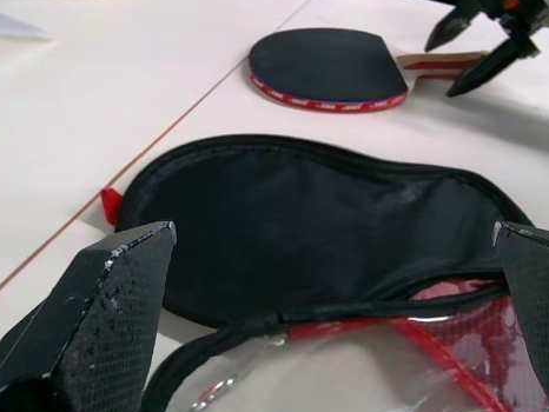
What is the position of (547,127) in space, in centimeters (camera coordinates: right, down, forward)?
(26.0, -7.5, 42.9)

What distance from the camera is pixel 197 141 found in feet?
1.154

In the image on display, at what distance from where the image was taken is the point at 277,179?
12.92 inches

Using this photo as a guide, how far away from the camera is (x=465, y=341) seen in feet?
0.792

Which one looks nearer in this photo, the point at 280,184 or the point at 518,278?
the point at 518,278

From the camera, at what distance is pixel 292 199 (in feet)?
1.025

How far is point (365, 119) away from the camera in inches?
16.26

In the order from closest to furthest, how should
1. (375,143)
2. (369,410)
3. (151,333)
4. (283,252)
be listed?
1. (151,333)
2. (369,410)
3. (283,252)
4. (375,143)

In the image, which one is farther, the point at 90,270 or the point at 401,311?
the point at 401,311

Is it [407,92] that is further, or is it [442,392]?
[407,92]

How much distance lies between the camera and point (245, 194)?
0.316 metres

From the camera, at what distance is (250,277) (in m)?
0.265

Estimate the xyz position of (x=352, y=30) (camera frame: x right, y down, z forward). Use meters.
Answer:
(0.089, -0.200, 0.519)

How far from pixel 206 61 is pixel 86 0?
200 millimetres

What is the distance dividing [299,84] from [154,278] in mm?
362

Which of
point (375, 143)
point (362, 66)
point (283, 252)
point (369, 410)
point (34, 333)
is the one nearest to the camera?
point (34, 333)

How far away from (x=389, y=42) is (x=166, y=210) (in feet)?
1.202

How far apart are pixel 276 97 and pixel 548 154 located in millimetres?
246

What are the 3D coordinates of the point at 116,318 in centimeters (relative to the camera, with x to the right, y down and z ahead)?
(-2.4, 1.7, 7.2)

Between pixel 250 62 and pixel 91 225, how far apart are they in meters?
0.233

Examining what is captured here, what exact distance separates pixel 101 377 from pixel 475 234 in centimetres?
28.1

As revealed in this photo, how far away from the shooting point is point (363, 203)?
31.4 centimetres

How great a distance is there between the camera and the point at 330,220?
0.985 feet
